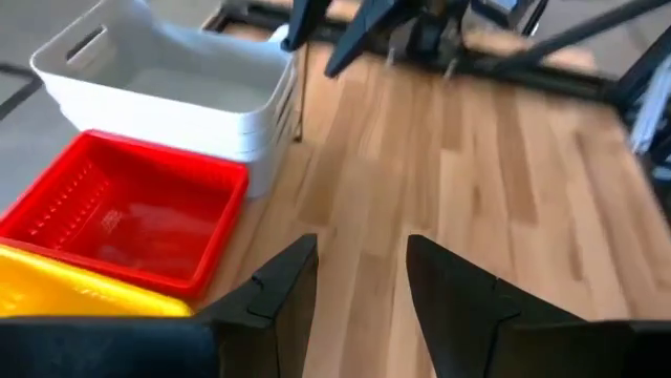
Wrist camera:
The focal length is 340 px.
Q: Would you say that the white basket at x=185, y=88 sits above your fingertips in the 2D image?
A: Yes.
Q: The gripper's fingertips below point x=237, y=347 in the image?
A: No.
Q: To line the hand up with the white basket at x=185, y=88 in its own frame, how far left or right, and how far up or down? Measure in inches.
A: It's 8.0 in to the left and 1.3 in up.
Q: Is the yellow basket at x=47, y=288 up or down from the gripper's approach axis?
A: It's down in the gripper's frame.
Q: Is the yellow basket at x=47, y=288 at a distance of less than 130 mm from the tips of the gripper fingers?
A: no
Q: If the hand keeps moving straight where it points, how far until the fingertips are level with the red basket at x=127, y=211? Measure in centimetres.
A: About 22.5 cm along the axis.
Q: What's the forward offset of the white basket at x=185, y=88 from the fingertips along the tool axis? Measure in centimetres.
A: 34.5 cm from the fingertips.
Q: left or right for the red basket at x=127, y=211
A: I'd say left.
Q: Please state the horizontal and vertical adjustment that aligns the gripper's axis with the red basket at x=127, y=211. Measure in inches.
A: The in-plane displacement from the gripper axis to the red basket at x=127, y=211 amounts to 9.0 in to the left and 3.3 in down.
